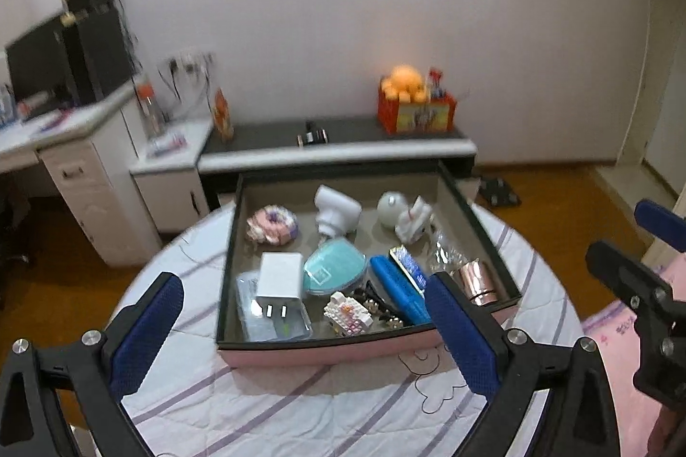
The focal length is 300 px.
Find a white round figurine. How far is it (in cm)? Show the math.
Pixel: (392, 204)
Opposite edges: (380, 222), (401, 193)
Span in the image = √((401 - 380)² + (222 - 193)²) = 36 px
Physical span ≈ 4.4 cm
Distance from the camera = focal length × physical span / span in the image = 300 × 4.4 / 36 = 36.7 cm
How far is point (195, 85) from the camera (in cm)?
125.3
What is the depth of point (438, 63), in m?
1.251
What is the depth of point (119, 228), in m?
1.063
